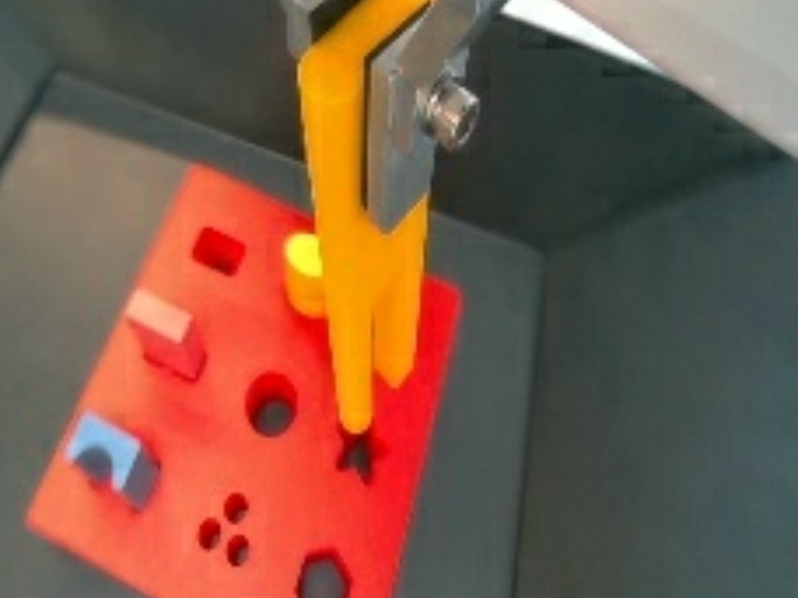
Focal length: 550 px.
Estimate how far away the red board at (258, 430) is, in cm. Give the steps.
Real size ≈ 22.5 cm
Edges: (104, 357), (410, 503)
Size in the image = √((410 − 104)² + (503 − 357)²) = 339 px
Depth = focal length × real size ÷ size in the image = 550 × 22.5 ÷ 339 = 36.5 cm
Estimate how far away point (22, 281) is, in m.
0.452
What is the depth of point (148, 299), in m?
0.347
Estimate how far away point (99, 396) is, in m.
0.374
